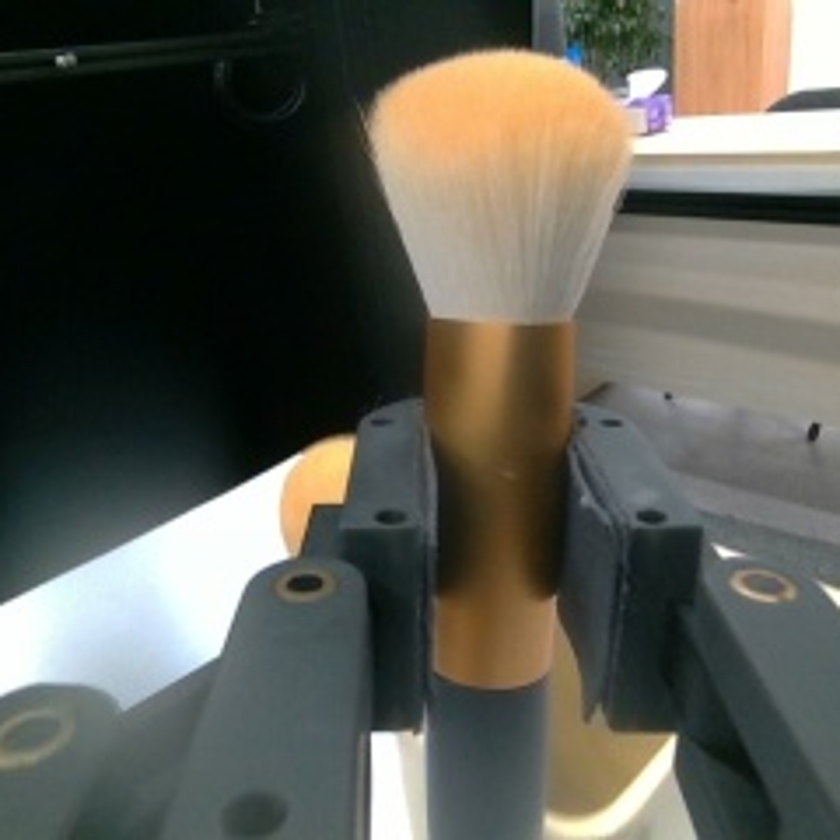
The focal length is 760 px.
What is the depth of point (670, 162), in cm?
131.3
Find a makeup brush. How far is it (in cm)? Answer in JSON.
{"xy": [502, 148], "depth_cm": 7.3}
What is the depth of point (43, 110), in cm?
110.4
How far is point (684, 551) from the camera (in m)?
0.07
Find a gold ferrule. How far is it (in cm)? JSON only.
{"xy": [495, 400], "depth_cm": 7.9}
